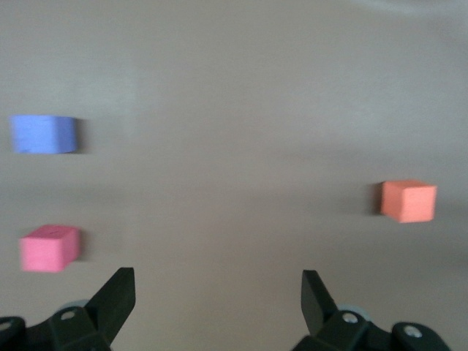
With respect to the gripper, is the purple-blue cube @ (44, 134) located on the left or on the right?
left
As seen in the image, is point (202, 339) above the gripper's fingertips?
no
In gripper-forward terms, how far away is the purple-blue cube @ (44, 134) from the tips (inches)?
11.0in
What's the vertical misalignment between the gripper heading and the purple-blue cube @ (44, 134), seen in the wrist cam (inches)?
up: 4.2in
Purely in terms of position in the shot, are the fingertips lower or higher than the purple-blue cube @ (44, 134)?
lower
